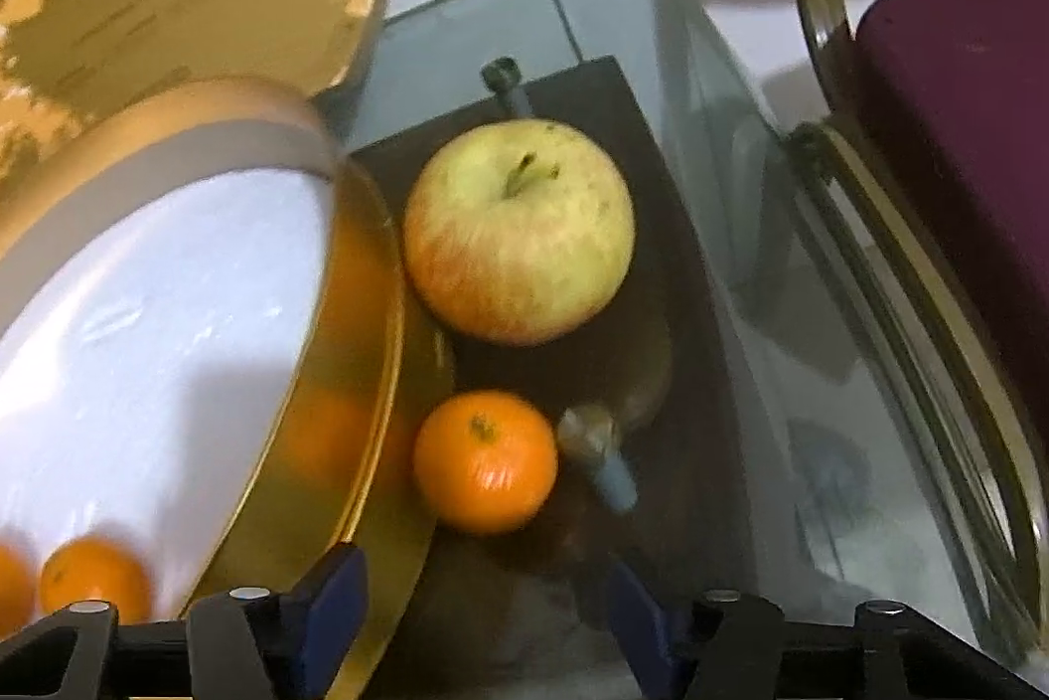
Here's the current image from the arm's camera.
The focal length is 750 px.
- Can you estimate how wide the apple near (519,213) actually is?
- 3 in, roughly.
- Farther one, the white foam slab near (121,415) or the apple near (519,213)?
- The white foam slab, I'd say.
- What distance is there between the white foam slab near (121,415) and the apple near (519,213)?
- Best guess: 8 in.
